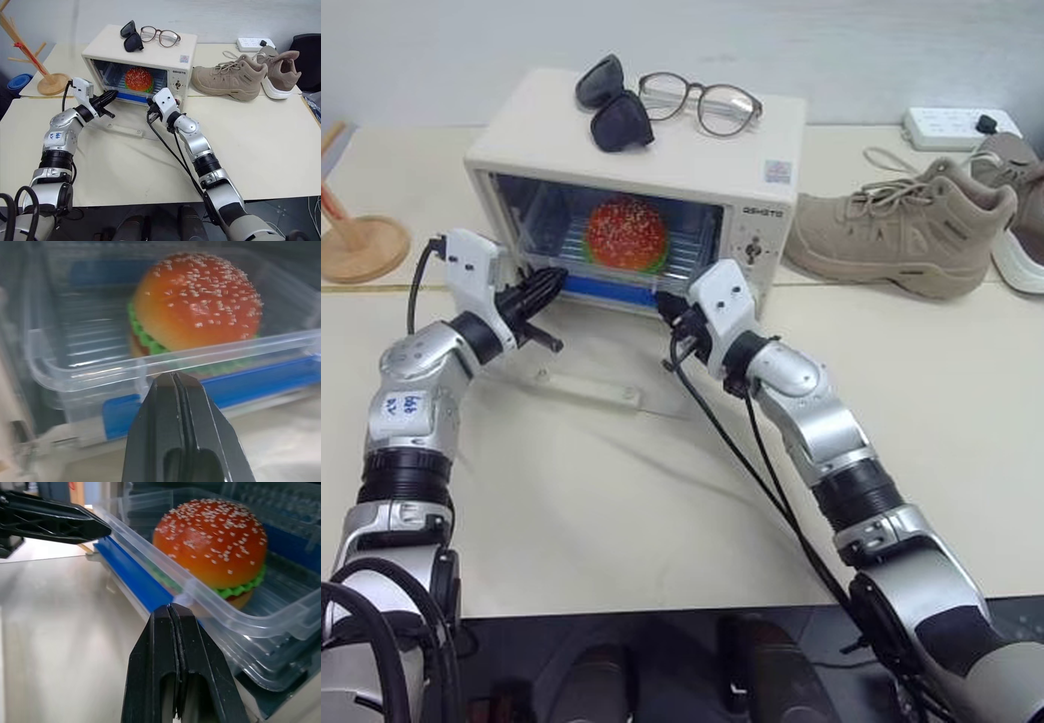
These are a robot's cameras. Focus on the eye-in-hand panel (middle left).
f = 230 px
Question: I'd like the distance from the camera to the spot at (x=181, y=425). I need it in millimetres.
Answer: Roughly 65 mm.

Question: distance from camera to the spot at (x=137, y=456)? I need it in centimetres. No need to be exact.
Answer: Its depth is about 6 cm.

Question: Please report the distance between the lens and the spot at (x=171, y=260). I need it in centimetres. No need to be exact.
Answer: Roughly 19 cm.

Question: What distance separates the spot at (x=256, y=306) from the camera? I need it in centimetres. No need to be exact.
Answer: That's 18 cm.

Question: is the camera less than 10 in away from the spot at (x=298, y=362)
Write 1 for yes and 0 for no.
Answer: 1

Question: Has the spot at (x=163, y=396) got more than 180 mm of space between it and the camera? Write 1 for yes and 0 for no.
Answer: 0

